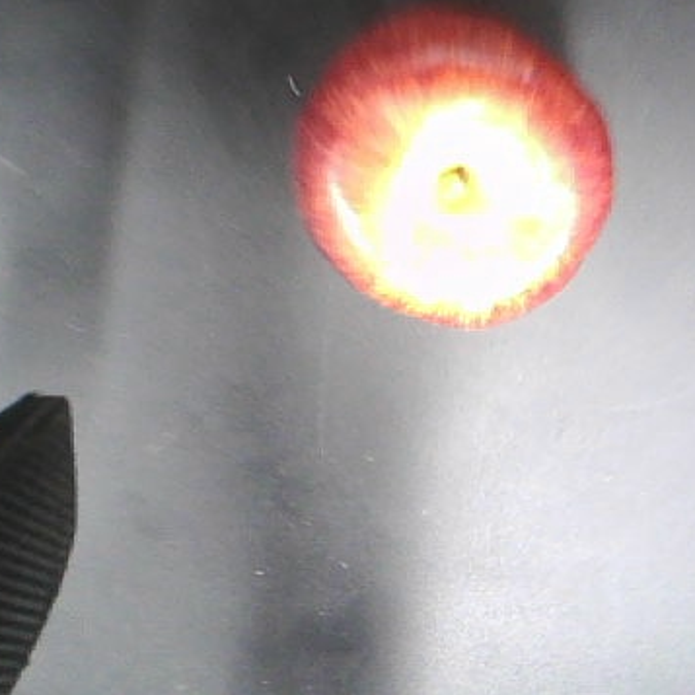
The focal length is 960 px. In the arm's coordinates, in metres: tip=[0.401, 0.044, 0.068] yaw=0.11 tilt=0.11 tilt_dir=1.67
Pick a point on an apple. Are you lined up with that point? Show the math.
Apple: at (456, 162)
Spot straight below the gripper: (408, 252)
Offset right in the image ~ 0.010 m
Offset up in the image ~ 0.021 m
Image right, in the arm's axes = (cos(yaw), sin(yaw)) = (cos(0.11), sin(0.11)) = (0.994, 0.110)
Image up, in the arm's axes = (-sin(yaw), cos(yaw)) = (-0.110, 0.994)
Move = offset right * image right + offset up * image up = 0.010 * (0.994, 0.110) + 0.021 * (-0.110, 0.994) = (0.008, 0.022) m
New position = tip + move = (0.401, 0.044) + (0.008, 0.022) = (0.409, 0.066) m
Length of the move = sqrt(0.008**2 + 0.022**2) = 0.023 m
Lined up (within 0.02 m)? 0.023 >= 0.02, so no
